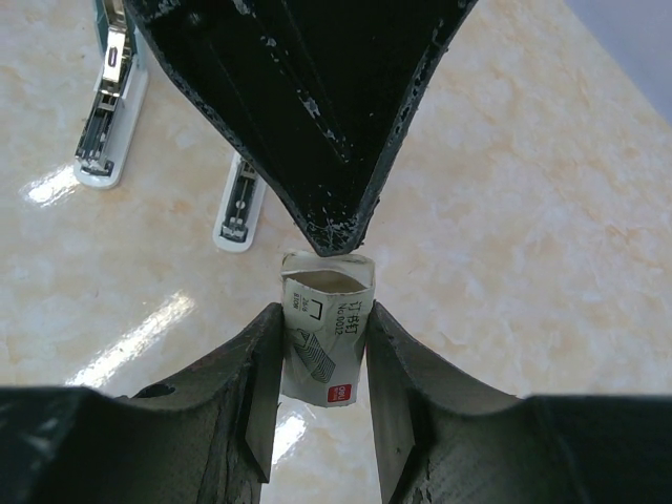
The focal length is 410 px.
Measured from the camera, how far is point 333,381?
0.138 metres

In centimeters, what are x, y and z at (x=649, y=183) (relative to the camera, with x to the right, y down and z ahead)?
(35.0, -8.1, 45.3)

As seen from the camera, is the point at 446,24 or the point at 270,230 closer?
the point at 446,24

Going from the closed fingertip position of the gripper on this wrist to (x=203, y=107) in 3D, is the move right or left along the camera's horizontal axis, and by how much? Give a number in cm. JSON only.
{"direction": "left", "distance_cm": 2.7}

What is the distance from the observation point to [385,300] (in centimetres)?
33.9

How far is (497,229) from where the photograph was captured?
384 millimetres

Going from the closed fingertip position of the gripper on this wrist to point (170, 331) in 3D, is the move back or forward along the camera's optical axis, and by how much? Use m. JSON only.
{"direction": "forward", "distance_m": 0.142}

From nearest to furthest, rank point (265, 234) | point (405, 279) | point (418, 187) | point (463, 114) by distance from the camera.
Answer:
point (265, 234)
point (405, 279)
point (418, 187)
point (463, 114)

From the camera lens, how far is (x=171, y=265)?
0.986 ft

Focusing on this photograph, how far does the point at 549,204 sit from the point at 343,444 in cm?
30.1

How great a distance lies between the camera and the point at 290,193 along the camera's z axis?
0.374ft

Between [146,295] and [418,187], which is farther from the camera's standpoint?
[418,187]

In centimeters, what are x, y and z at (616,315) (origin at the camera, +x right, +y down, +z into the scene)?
(27.7, 5.9, 40.1)

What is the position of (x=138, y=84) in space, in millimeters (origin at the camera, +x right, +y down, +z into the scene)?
(-150, -129, 308)

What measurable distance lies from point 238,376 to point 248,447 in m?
0.014

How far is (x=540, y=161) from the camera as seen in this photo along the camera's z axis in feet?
1.367

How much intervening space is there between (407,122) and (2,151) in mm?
318

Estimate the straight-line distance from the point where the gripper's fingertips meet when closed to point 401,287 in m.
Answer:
0.205

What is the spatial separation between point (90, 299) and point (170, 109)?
157 millimetres

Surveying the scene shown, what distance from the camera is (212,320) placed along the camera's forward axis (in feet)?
0.984

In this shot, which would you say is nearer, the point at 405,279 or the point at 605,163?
the point at 405,279

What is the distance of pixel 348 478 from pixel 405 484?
26.0 cm

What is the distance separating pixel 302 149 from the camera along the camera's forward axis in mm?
103

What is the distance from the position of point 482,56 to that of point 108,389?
0.453m

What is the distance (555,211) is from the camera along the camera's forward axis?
408 mm

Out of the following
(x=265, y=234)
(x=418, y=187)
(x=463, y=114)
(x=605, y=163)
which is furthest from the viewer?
(x=605, y=163)

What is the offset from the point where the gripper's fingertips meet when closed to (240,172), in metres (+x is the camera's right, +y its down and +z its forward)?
(-0.067, -0.081, 0.155)
